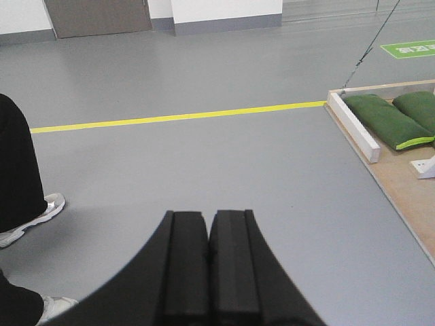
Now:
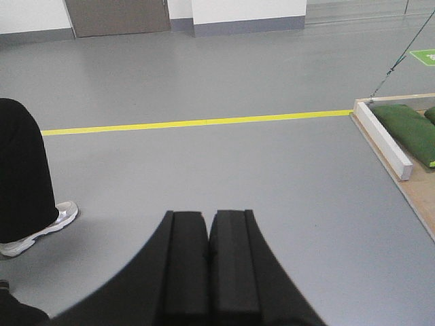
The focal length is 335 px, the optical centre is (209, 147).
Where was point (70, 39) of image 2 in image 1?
[51, 40]
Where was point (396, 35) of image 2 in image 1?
[368, 31]
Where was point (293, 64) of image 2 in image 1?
[271, 59]
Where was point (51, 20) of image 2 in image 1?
[32, 21]
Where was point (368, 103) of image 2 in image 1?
[340, 94]
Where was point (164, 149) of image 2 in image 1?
[149, 143]
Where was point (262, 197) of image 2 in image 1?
[243, 183]
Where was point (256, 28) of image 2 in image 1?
[235, 27]
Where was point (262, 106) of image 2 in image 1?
[242, 100]
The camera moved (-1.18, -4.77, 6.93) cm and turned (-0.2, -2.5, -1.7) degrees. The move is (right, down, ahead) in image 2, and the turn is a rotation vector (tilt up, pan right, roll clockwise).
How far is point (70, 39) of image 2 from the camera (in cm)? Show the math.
Same point in image 1: (51, 40)
Lens distortion: small
Without the rotation = (51, 40) rotated by (0.2, 2.5, 1.7) degrees = (72, 36)
Disparity in y = 36 - 39 = -3 px, too small to triangulate
Estimated depth ~ 330.6 cm
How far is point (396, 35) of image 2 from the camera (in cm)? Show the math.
Same point in image 1: (368, 31)
Lens distortion: small
Without the rotation = (368, 31) rotated by (0.2, 2.5, 1.7) degrees = (390, 32)
Disparity in x = 390 - 396 = -6 px, too small to triangulate
Estimated depth ~ 261.4 cm
